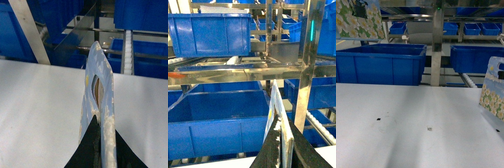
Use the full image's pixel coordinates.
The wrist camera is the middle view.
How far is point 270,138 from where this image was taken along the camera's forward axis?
72mm

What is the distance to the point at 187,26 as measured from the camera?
0.64 metres

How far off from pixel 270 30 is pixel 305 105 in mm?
718

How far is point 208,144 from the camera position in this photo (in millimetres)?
597

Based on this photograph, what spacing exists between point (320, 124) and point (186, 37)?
0.79 m

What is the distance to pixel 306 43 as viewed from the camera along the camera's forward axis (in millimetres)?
358

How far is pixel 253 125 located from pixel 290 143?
53.5 centimetres

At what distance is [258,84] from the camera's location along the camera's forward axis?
3.937ft

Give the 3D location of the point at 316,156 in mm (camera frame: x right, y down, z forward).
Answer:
(28, 32, 60)

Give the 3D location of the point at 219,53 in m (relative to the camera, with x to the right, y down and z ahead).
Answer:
(-0.145, -0.139, 0.688)

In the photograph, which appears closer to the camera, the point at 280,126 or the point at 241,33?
the point at 280,126

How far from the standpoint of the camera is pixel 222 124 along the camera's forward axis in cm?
57.7

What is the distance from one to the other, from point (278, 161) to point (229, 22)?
66.1cm

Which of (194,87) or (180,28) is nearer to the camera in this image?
(180,28)

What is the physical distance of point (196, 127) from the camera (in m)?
0.57

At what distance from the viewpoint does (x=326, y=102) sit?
3.444 feet

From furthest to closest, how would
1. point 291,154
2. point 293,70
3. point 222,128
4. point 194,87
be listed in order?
point 194,87 → point 222,128 → point 293,70 → point 291,154
